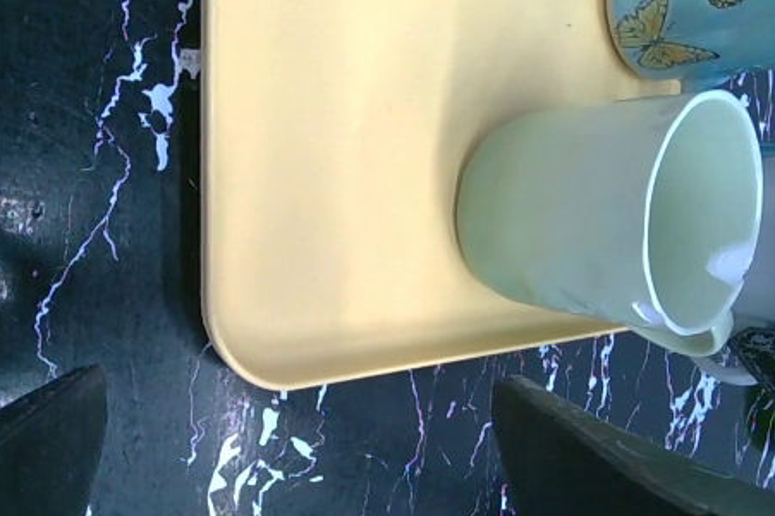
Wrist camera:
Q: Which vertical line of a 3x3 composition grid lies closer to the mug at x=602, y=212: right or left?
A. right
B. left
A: A
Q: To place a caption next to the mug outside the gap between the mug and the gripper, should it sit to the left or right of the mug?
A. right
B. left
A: A
